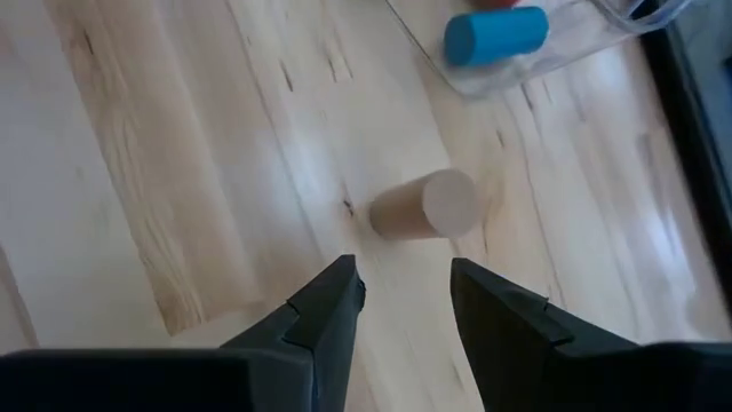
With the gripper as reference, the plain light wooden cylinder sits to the right.
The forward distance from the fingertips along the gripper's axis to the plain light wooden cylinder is 2.0 inches.
